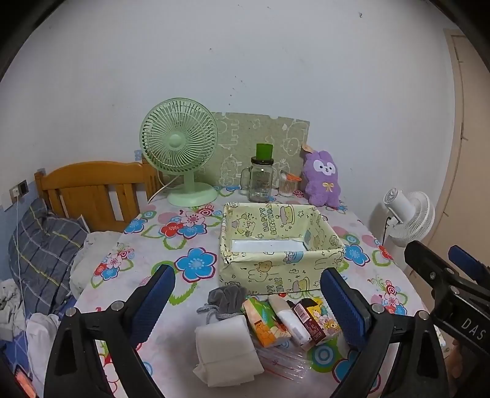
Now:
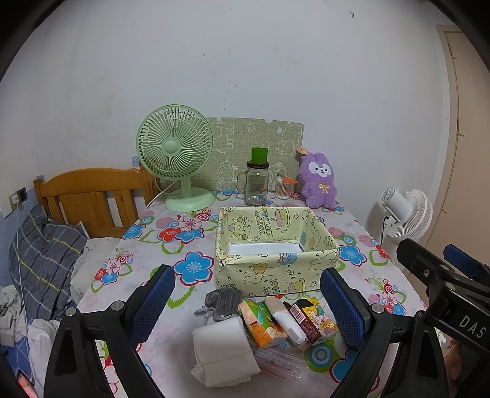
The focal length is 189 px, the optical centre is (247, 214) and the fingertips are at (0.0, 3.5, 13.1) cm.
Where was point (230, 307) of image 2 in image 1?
[233, 305]
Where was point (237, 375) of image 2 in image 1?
[240, 375]
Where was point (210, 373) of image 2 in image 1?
[213, 372]
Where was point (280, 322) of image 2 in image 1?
[285, 321]
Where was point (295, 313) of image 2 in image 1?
[299, 312]
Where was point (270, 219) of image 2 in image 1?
[275, 216]
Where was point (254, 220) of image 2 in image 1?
[258, 217]
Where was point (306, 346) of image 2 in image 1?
[309, 345]
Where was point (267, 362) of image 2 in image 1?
[270, 361]
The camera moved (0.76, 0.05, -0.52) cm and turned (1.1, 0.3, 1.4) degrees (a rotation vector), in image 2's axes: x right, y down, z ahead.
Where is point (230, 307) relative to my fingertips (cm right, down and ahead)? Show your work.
Match in image 1: (233, 305)
Lens distortion: small
With the camera's turn undone = (233, 305) rotated by (-1.1, -0.3, -1.4) degrees = (234, 310)
Disparity in x = 234 - 230 = 4 px, too small to triangulate
Depth by eye ≈ 23.8 cm
Right of the camera ≈ -2.3 cm
Down from the camera ≈ 12.9 cm
From the fingertips = (right, down, depth) - fingertips = (-2.3, 12.9, 23.8) - (0.0, 3.5, 13.1) = (-2.3, 9.4, 10.7) cm
If I closed now, would that point be between the fingertips? no
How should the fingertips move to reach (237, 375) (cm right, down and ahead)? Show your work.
Match in image 1: (240, 375)
Lens distortion: too large to triangulate
Depth by eye ≈ 15.7 cm
Right of the camera ≈ -1.1 cm
Down from the camera ≈ 18.5 cm
From the fingertips = (right, down, depth) - fingertips = (-1.1, 18.5, 15.7) - (0.0, 3.5, 13.1) = (-1.1, 15.0, 2.6) cm
If I closed now, would that point be between the fingertips? no
